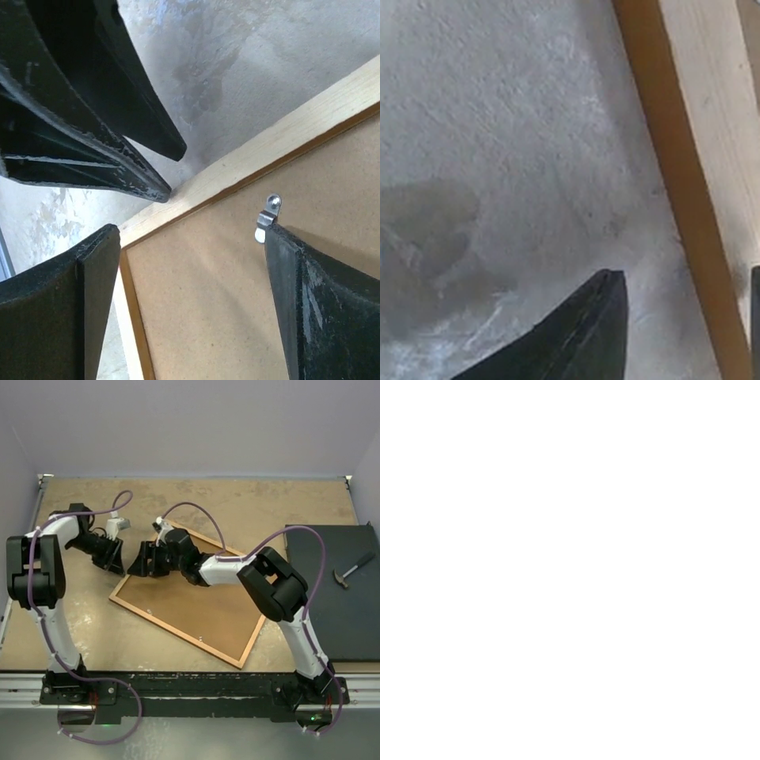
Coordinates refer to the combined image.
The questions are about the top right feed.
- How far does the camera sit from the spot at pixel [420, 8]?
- 5.2 inches.
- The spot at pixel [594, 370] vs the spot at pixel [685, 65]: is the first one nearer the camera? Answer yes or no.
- Yes.
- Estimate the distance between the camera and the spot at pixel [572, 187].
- 6.0 inches.
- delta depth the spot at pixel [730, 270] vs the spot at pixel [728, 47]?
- 0.8 inches.
